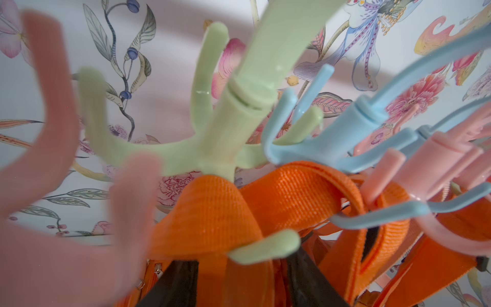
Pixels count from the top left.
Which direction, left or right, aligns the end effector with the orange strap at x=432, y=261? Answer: Going by the photo, right.
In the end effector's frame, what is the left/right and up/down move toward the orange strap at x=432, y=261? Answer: Move the gripper 191 millimetres right and 85 millimetres down.
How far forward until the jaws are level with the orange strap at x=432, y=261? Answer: 45 millimetres along the approach axis.
